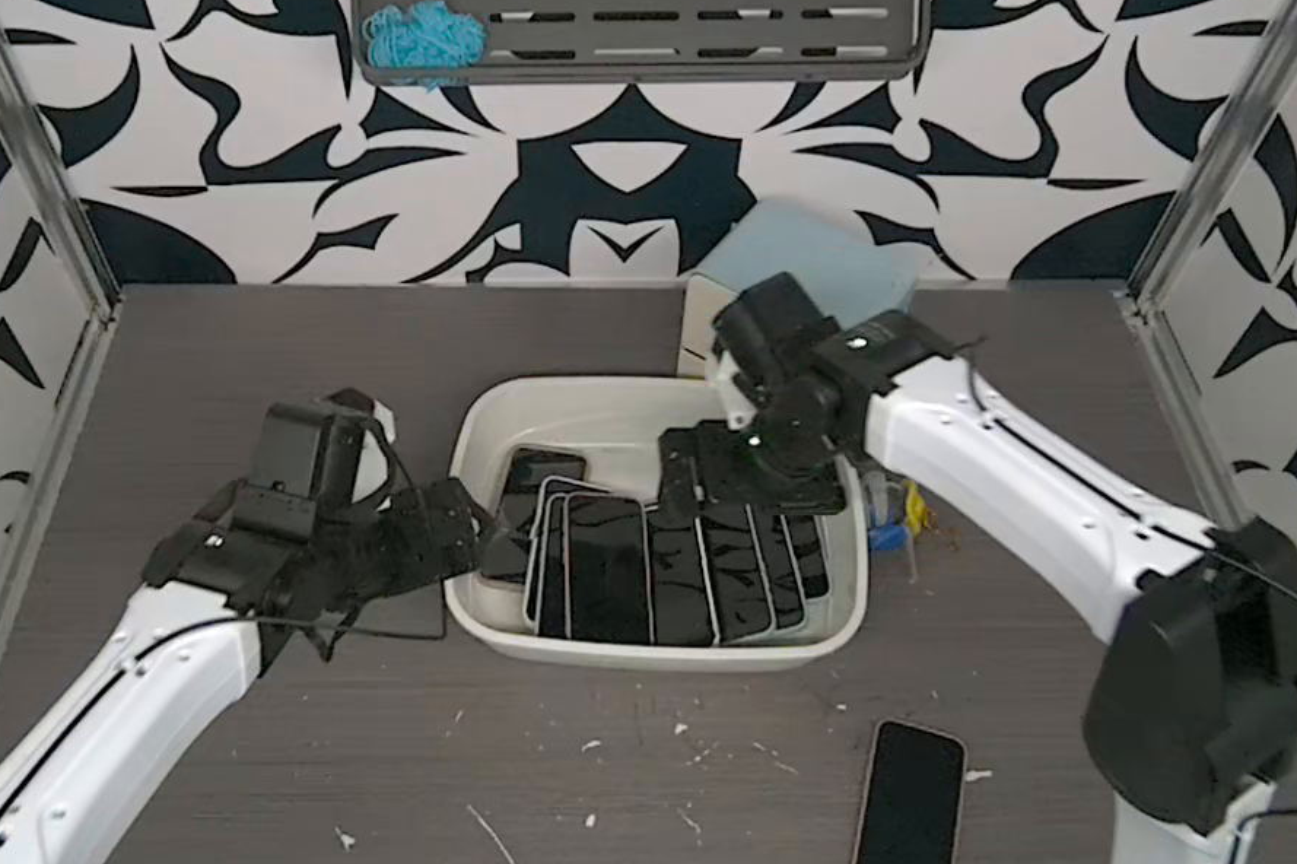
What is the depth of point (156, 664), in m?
0.522
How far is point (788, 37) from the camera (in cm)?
95.5
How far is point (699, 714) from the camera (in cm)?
92.3
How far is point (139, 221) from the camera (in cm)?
118.3
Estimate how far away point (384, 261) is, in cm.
123.4
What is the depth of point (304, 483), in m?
0.634
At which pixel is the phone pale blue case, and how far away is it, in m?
(749, 594), 0.952 m
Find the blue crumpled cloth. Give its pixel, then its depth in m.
(428, 43), 0.922 m
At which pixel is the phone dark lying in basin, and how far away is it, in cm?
(506, 530), 100.9 cm
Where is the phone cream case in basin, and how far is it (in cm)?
(603, 604), 93.4 cm
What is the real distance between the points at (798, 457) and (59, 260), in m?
0.858
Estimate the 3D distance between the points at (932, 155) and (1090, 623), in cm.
71.3
